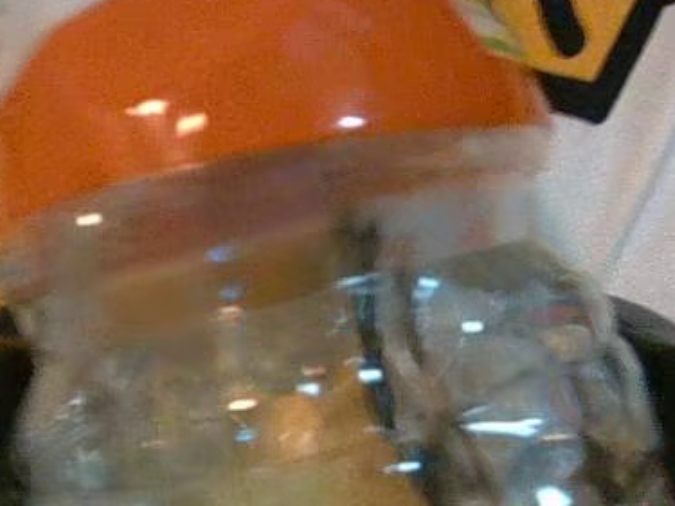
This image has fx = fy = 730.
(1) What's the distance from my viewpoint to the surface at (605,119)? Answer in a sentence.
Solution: From the lens, the surface at (605,119) is about 4.5 inches away.
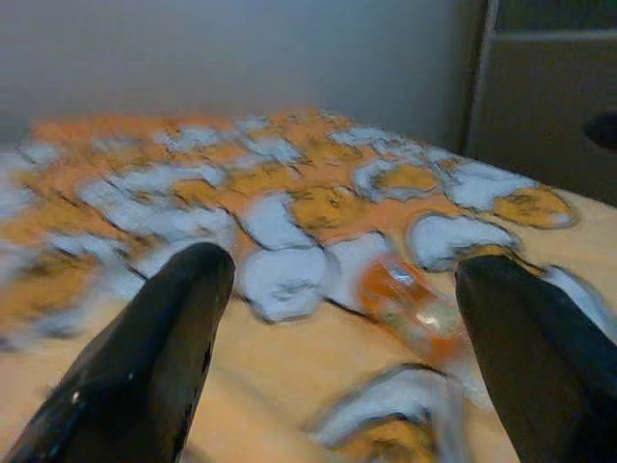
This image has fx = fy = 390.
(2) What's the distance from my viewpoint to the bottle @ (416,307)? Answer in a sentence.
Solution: From the lens, the bottle @ (416,307) is about 11.9 inches away.
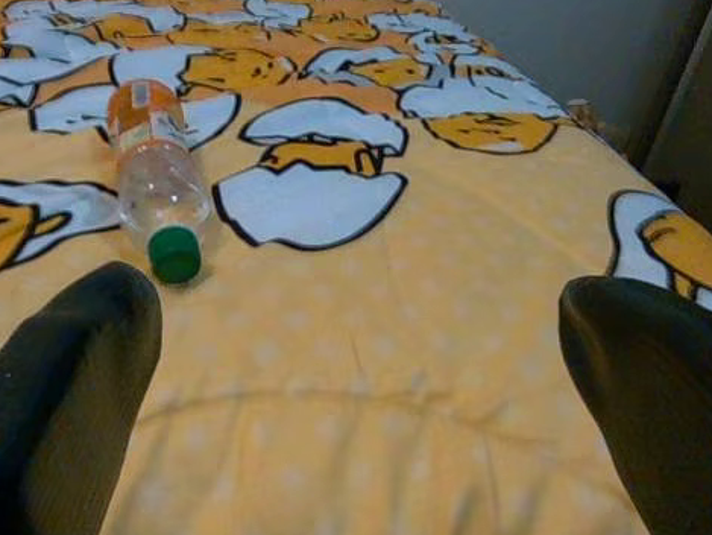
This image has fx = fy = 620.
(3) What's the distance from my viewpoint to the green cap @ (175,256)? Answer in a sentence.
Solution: From the lens, the green cap @ (175,256) is about 12.2 inches away.
